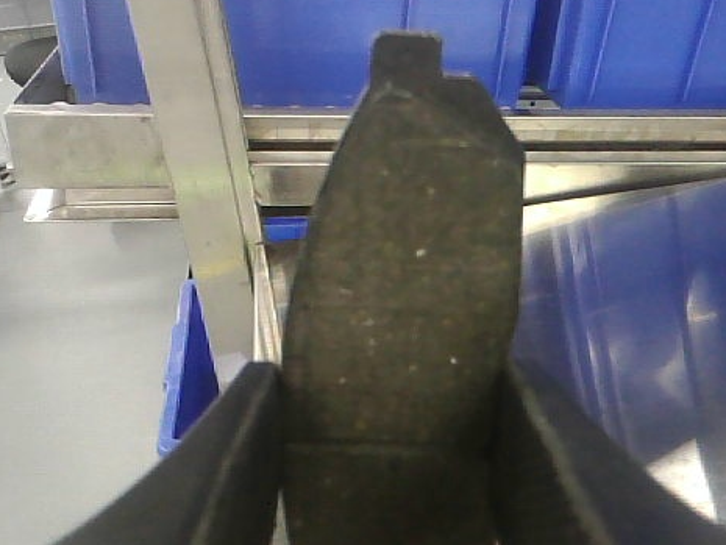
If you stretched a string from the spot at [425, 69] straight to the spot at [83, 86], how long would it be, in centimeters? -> roughly 66.9 centimeters
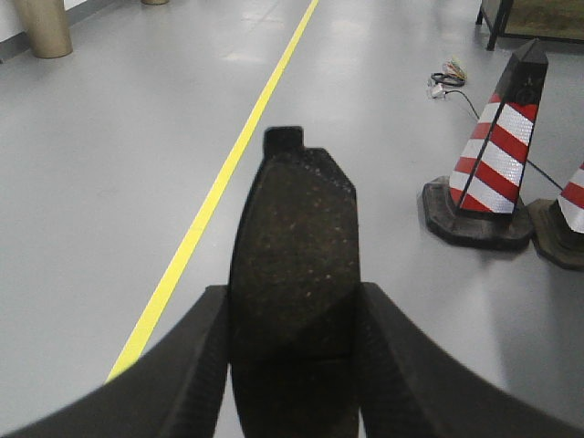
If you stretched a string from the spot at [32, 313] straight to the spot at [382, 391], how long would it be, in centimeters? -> roughly 147.6 centimeters
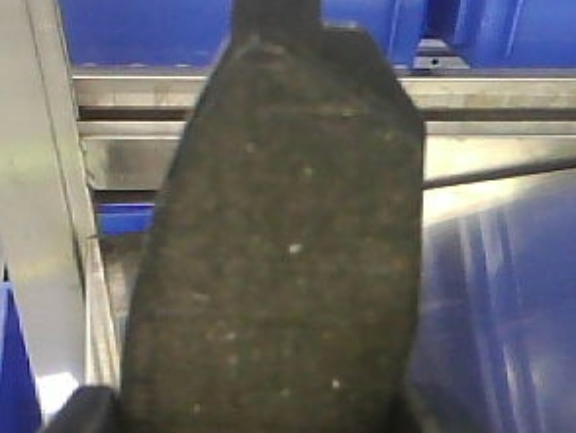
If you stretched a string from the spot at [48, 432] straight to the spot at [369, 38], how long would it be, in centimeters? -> roughly 5.8 centimeters
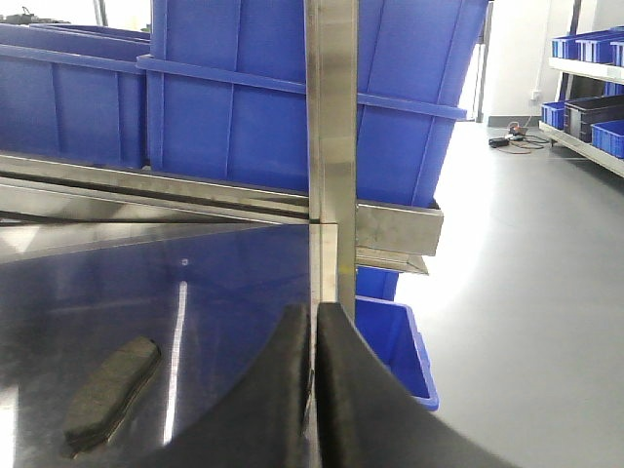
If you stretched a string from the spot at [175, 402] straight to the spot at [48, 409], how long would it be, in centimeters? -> roughly 8.6 centimeters
